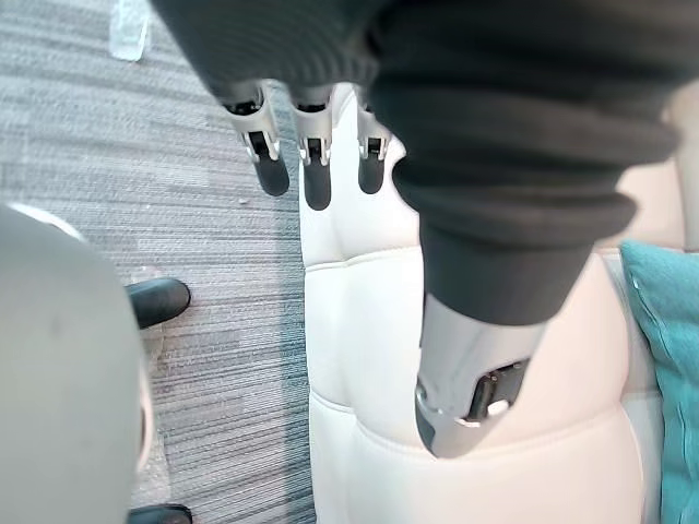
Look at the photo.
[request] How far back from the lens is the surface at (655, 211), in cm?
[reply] Along the camera's viewing axis, the surface at (655, 211) is 51.0cm out.
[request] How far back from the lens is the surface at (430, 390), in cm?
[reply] Along the camera's viewing axis, the surface at (430, 390) is 7.9cm out.
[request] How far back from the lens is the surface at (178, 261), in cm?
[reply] Along the camera's viewing axis, the surface at (178, 261) is 56.1cm out.
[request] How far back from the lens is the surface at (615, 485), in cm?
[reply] Along the camera's viewing axis, the surface at (615, 485) is 37.9cm out.
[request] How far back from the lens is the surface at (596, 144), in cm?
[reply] Along the camera's viewing axis, the surface at (596, 144) is 4.7cm out.
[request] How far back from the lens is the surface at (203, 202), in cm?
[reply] Along the camera's viewing axis, the surface at (203, 202) is 59.1cm out.
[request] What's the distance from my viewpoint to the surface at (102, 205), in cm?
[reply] From the viewpoint of this photo, the surface at (102, 205) is 52.2cm away.
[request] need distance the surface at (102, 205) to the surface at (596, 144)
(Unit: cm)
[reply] The vector from the surface at (102, 205) to the surface at (596, 144) has a length of 65.1cm.
